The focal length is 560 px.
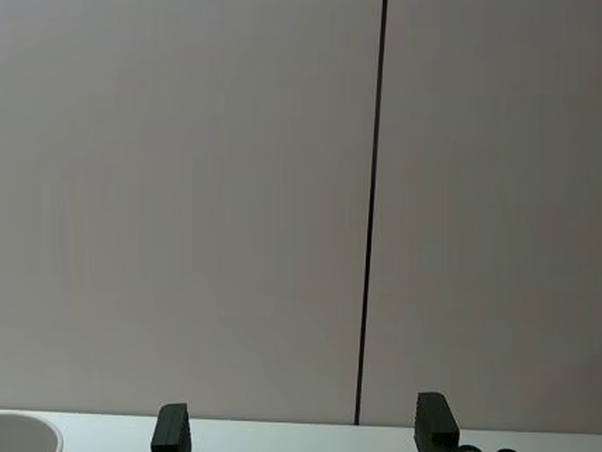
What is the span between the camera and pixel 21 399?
0.53 m

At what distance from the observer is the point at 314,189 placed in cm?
48.2

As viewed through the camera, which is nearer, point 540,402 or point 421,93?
point 421,93

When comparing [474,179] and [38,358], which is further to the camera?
[38,358]

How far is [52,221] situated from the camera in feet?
1.61

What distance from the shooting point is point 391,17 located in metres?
0.45

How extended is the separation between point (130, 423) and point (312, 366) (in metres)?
0.18

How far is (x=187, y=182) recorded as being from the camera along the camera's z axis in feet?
1.58

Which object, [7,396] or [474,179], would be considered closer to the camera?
[474,179]

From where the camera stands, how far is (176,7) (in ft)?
1.48

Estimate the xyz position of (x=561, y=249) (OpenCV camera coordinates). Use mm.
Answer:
(227, 21, 484)

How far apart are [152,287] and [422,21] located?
12.78 inches

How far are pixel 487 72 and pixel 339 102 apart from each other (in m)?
0.12

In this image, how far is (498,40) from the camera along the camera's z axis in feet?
1.48

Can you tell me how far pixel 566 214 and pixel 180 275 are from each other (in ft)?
1.12

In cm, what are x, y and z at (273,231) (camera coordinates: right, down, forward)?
(-2.4, 0.5, 49.1)

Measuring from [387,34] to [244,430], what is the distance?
0.37 meters

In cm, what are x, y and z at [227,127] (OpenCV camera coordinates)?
(-6.3, -8.3, 47.2)

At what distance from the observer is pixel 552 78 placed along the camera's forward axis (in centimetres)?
45.4

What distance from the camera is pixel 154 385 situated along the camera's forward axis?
525 mm

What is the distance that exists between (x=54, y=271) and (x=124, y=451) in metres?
0.17
